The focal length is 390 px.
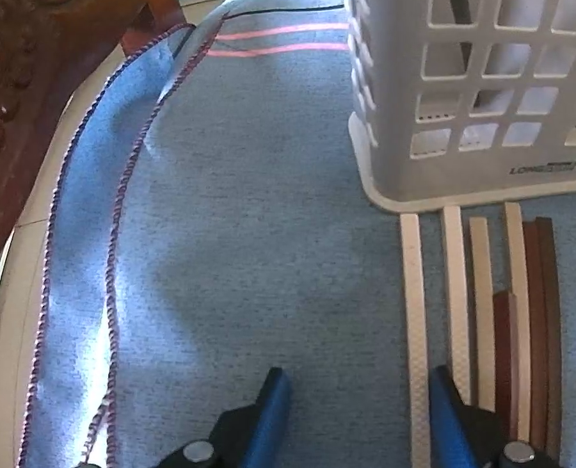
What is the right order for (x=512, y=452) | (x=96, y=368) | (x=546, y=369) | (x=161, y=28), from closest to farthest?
1. (x=512, y=452)
2. (x=546, y=369)
3. (x=96, y=368)
4. (x=161, y=28)

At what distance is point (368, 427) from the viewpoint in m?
0.11

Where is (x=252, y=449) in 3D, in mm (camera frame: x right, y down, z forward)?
(-10, 49, 81)

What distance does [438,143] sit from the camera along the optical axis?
120 millimetres

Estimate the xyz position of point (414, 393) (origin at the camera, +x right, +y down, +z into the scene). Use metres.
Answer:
(0.039, 0.050, 0.112)

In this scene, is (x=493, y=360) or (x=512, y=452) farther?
(x=493, y=360)

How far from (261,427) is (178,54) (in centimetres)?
19.9

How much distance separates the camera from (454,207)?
0.470 feet

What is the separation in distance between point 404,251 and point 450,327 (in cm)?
3.3

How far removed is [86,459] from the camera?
0.11m

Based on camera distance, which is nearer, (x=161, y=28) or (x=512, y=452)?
(x=512, y=452)

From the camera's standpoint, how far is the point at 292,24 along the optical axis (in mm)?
203

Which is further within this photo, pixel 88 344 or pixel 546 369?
pixel 88 344

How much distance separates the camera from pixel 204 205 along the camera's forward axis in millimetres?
155

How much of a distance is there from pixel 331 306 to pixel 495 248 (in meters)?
0.07

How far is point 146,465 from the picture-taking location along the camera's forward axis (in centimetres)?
10.9

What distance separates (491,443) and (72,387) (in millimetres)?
150

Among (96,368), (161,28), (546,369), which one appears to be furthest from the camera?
(161,28)

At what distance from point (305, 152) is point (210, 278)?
0.219 ft

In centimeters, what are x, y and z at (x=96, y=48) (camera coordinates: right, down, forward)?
(-8.5, -8.1, 14.2)

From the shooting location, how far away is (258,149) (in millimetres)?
168

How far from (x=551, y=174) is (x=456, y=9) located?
9.4cm

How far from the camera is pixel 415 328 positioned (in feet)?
0.40
